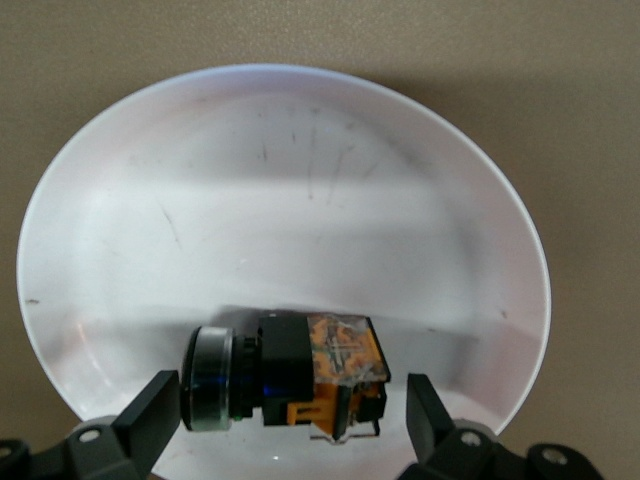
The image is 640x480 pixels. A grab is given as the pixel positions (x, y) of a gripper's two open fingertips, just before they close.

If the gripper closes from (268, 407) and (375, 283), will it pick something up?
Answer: Yes

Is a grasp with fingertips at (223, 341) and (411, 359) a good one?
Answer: No

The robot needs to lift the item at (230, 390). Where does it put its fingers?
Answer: [[241, 424], [306, 263]]

